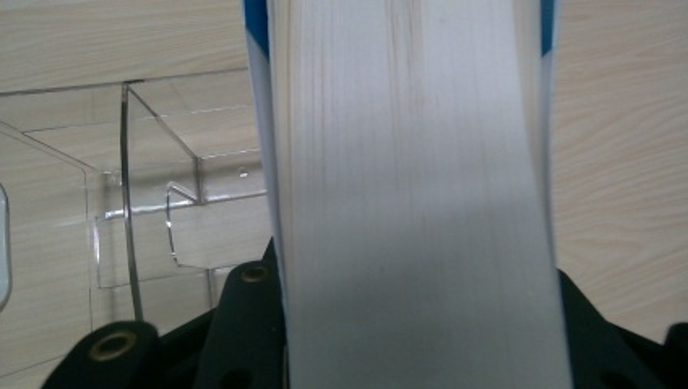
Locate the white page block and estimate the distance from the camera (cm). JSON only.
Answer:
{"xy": [414, 201], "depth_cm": 6.3}

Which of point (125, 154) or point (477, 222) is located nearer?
point (477, 222)

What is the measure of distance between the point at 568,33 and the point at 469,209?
42.6 cm

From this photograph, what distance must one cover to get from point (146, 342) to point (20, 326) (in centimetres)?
29.9

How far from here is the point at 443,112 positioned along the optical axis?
0.210 feet

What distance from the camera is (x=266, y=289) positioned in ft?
0.261

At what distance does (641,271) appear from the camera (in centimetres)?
33.0

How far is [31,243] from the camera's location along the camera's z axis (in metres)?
0.277

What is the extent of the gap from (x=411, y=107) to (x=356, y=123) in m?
0.011

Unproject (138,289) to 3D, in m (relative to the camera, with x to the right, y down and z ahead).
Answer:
(-0.097, 0.045, 0.165)

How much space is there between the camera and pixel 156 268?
190 millimetres

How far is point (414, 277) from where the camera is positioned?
6.1 cm

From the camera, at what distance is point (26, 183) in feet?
0.939

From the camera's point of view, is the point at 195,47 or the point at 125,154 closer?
the point at 125,154

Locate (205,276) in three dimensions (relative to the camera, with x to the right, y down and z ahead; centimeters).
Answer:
(-11.4, 6.7, 28.7)

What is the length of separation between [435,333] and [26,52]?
42.8cm

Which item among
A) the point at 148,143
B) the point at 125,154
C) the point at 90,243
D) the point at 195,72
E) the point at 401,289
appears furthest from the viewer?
the point at 195,72

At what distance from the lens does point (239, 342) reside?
63 mm
